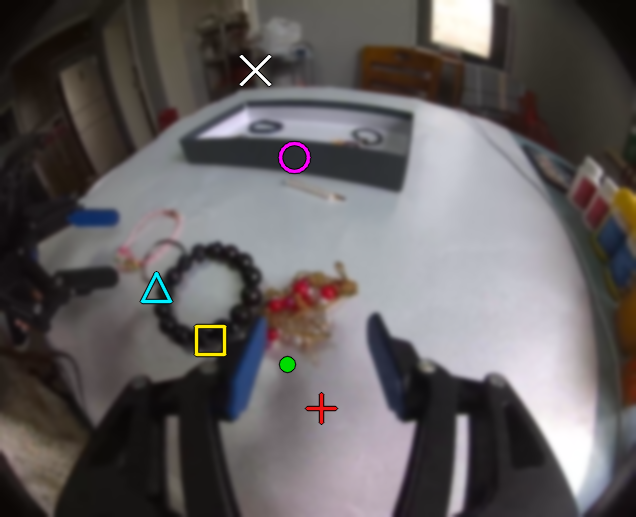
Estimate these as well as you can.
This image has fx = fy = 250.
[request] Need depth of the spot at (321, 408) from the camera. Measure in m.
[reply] 0.114 metres.
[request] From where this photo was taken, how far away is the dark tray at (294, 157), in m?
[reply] 0.239 metres.
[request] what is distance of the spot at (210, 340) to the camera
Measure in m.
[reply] 0.132 metres.
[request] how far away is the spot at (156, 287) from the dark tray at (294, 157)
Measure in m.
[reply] 0.182 metres.
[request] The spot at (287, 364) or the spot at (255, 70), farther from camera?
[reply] The spot at (255, 70).
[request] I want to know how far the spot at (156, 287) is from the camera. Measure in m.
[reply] 0.168 metres.
